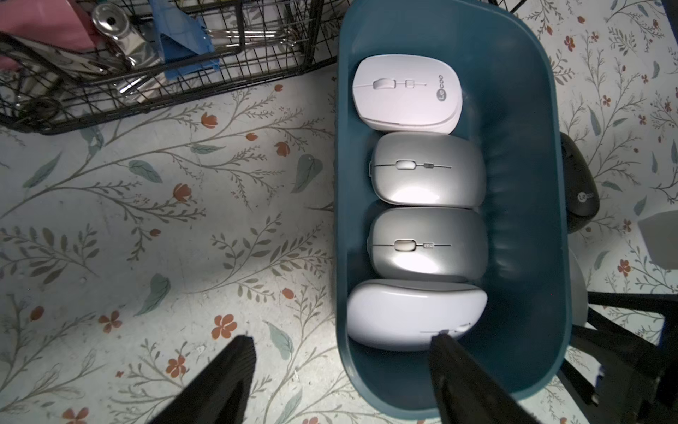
Prompt: Determine the displacement, expressed in the gripper frame, that brings the fingertips to the teal storage box seen at (464, 33).
a: 98mm to the left / 121mm down / 160mm forward
b: 98mm to the right / 121mm down / 160mm forward
c: 98mm to the left / 121mm up / 160mm forward
d: 98mm to the right / 121mm up / 160mm forward
Response: d

Prompt: Straight-line distance, gripper fingertips to the white mouse seen at (399, 312)?
a: 230mm
b: 49mm
c: 138mm
d: 83mm
Response: d

Prompt: I'm aiming for the black mouse seen at (582, 200): left or right from here?
a: right
b: left
Response: a

